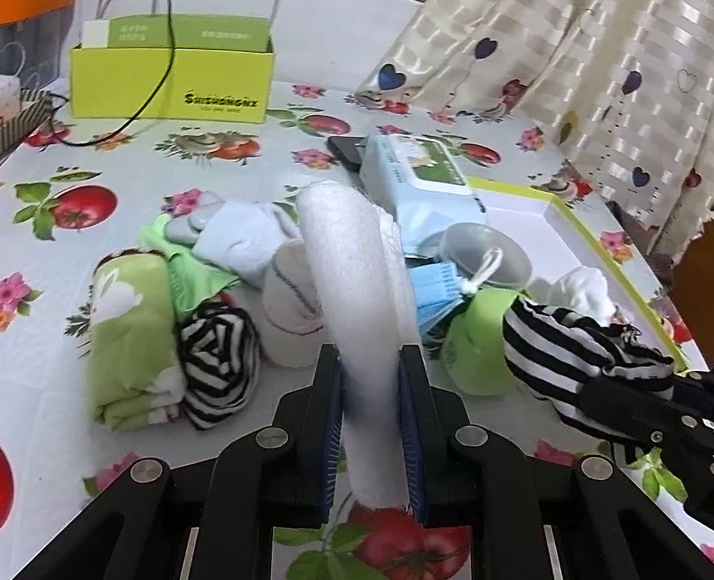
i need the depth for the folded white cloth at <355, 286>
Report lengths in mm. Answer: Approx. 116 millimeters.
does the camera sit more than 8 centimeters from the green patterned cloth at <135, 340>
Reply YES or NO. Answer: YES.
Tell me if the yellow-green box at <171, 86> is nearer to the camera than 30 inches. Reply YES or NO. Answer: YES.
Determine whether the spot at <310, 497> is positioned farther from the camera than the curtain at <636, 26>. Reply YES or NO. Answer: NO.
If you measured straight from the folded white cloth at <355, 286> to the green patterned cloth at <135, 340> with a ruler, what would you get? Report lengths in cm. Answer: Approx. 14.0 centimeters.
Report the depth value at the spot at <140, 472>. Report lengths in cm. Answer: Approx. 6.9 centimeters.
